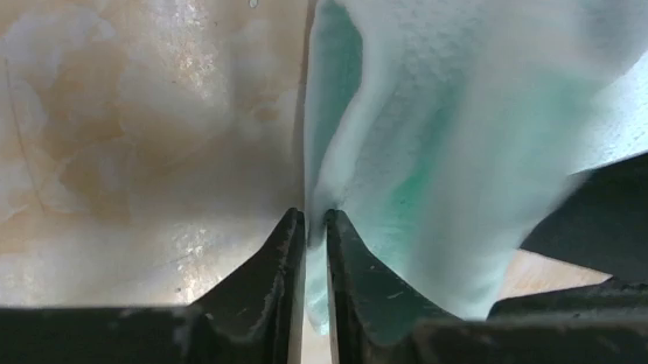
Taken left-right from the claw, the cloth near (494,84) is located 0.060 m to the right.
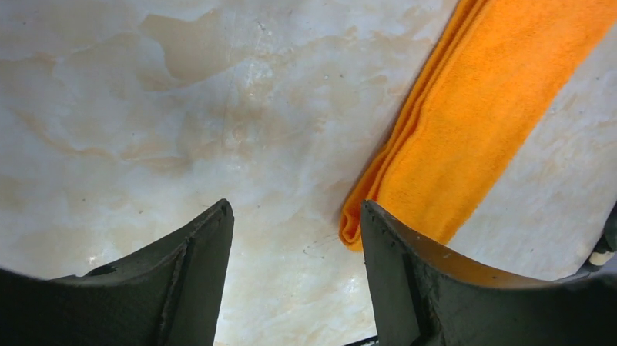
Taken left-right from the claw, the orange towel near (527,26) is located 0.149 m to the right.
